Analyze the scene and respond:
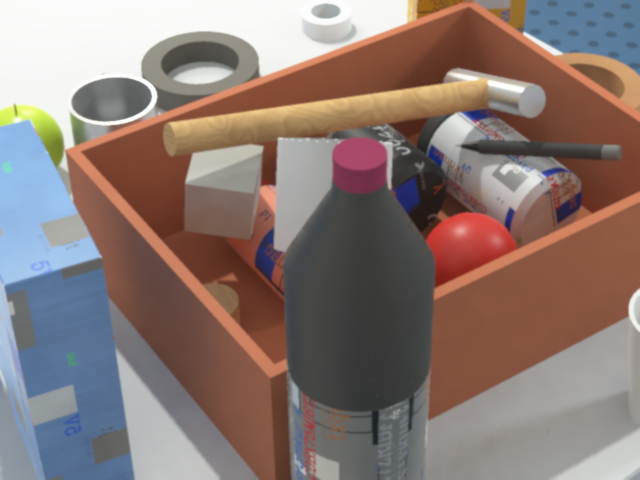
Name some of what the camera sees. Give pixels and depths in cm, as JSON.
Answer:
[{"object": "cube", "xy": [223, 191], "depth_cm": 106.3}, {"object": "jar", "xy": [501, 179], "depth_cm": 113.9}]

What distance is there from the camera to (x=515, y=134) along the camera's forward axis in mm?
1175

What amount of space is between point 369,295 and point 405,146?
1.318 ft

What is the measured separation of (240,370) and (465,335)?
6.61 inches

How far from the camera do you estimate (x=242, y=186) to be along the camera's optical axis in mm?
1065

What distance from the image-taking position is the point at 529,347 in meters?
1.05

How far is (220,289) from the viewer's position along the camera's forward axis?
110.6 centimetres

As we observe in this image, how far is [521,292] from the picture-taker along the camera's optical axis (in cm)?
100.9

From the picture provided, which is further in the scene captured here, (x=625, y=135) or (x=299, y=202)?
(x=625, y=135)

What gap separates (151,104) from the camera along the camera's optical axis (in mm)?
1216

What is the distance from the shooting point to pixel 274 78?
116.5 centimetres

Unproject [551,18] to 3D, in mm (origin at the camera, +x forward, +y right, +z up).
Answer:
(2719, 447, 428)

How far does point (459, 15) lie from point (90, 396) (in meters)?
0.52

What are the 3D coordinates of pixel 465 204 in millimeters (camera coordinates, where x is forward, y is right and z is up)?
(1184, 122, 30)

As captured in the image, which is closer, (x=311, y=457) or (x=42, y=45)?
(x=311, y=457)

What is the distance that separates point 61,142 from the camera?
48.65 inches

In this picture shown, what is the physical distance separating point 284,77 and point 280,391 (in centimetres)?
34.7

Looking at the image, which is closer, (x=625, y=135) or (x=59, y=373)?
(x=59, y=373)
